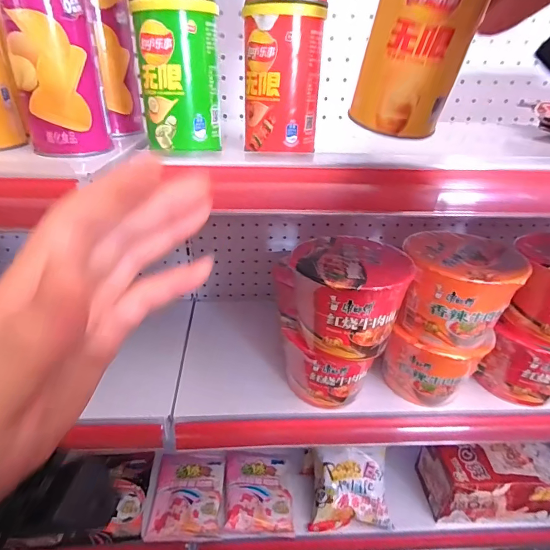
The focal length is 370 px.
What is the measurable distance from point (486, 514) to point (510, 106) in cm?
68.7

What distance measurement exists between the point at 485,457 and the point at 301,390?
0.418 meters

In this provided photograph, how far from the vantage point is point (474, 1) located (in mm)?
223

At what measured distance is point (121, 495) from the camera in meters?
0.676

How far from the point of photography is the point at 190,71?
0.309m

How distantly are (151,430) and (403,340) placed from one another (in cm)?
36.7

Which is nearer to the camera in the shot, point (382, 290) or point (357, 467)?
point (382, 290)

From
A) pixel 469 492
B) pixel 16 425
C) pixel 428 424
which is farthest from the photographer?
pixel 469 492

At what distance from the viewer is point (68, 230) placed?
13.9 cm

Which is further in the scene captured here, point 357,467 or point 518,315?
point 357,467

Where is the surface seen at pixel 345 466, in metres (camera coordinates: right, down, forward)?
(0.124, 0.341, 0.658)

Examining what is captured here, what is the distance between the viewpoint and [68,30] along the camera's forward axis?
28.0 centimetres

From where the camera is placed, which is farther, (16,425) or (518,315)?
(518,315)

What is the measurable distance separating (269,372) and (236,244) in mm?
232

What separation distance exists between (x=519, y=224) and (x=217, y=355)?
0.576 m

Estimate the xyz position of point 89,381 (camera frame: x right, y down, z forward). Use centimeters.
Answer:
(-8.9, 5.1, 17.4)

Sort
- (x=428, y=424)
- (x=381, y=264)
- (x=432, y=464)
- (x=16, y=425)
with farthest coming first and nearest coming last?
1. (x=432, y=464)
2. (x=428, y=424)
3. (x=381, y=264)
4. (x=16, y=425)

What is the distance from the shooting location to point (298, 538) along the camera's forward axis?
65.2 cm

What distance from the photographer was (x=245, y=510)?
66.0cm

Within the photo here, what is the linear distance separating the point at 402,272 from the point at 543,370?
248 millimetres

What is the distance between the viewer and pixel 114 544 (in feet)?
2.039

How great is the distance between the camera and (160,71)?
29.5 centimetres

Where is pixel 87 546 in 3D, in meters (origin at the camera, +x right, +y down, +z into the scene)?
(-0.323, 0.468, 0.617)
